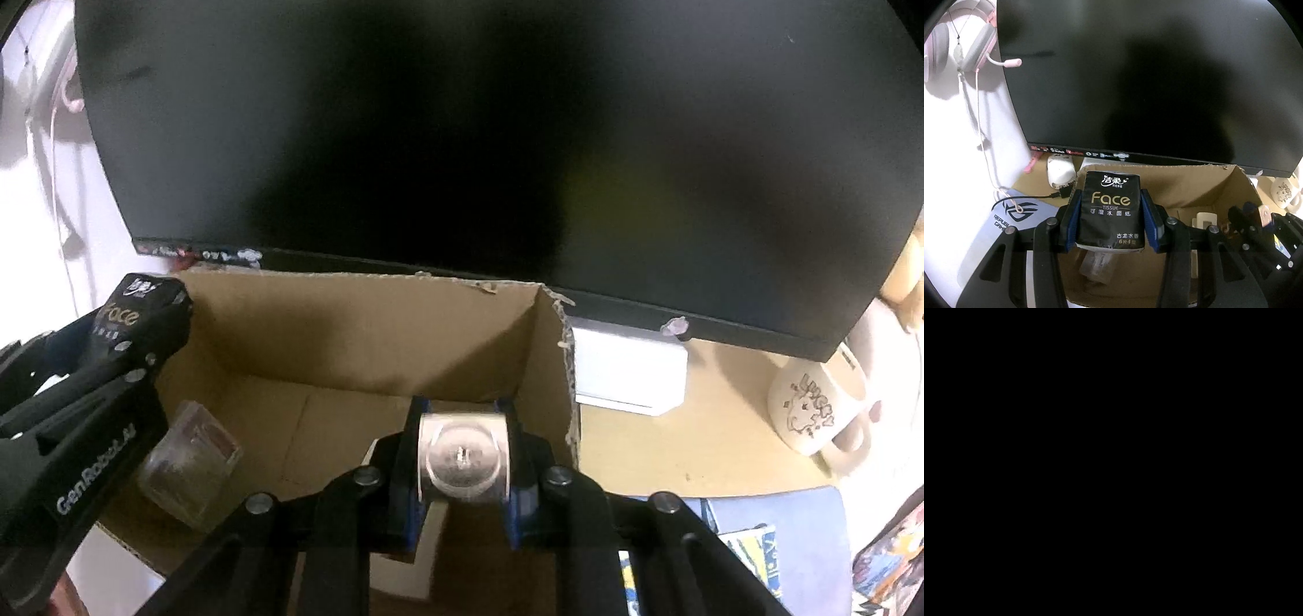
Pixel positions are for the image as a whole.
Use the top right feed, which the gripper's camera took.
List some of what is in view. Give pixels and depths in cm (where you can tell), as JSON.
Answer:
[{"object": "large black monitor", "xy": [1137, 83], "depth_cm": 13.9}, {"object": "open cardboard box", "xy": [1231, 187], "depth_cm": 17.2}, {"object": "white mouse", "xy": [1060, 173], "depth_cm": 28.6}, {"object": "pink headset", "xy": [981, 45]}]

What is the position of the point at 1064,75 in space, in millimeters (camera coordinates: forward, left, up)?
(146, 55, 93)

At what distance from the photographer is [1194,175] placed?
0.582 feet

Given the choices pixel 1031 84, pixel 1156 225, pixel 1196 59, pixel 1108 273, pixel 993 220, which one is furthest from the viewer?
pixel 993 220

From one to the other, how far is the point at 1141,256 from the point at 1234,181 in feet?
0.60

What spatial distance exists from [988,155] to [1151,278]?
0.39m

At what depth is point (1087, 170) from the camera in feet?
0.58

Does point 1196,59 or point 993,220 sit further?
point 993,220

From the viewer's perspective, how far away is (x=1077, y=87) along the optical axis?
15.5 cm

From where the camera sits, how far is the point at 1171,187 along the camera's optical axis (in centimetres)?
19.4

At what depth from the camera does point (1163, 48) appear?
0.11 metres

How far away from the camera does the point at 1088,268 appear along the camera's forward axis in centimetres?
12.2

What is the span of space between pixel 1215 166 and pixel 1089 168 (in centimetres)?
17.2

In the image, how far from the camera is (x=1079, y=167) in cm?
33.0

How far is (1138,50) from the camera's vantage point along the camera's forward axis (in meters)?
0.12

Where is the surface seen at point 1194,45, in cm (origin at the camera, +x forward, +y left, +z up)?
(9.5, -8.1, 10.7)

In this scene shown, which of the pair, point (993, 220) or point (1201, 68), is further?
point (993, 220)
